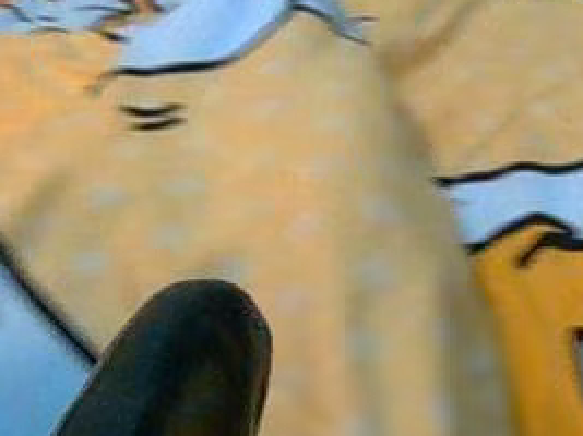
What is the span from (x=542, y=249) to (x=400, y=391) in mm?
106

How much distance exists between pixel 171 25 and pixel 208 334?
0.330 m

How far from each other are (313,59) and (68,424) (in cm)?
29.8

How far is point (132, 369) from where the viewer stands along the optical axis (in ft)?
0.266

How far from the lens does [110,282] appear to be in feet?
0.976

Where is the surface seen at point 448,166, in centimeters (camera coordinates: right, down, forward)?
(6.6, -2.1, 36.8)

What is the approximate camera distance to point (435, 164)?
14.62 inches

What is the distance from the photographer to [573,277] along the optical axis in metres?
0.307

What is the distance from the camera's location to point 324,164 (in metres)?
0.303

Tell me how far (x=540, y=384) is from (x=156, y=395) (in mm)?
234

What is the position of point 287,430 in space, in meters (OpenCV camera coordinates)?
(-0.001, 0.059, 0.243)

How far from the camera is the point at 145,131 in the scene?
0.346 metres

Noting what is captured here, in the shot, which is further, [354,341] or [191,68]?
[191,68]

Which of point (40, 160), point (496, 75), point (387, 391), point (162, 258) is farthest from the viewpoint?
point (496, 75)

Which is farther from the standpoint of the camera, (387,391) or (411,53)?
(411,53)

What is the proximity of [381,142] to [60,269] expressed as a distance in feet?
0.382

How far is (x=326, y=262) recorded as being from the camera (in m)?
0.270

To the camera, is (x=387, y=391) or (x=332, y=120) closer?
(x=387, y=391)

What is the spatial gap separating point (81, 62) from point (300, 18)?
0.148m

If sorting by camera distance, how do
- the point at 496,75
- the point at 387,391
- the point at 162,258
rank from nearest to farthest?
1. the point at 387,391
2. the point at 162,258
3. the point at 496,75

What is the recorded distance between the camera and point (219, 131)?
0.337 meters

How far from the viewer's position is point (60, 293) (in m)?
0.299

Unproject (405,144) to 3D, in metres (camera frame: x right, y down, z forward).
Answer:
(0.042, -0.027, 0.327)
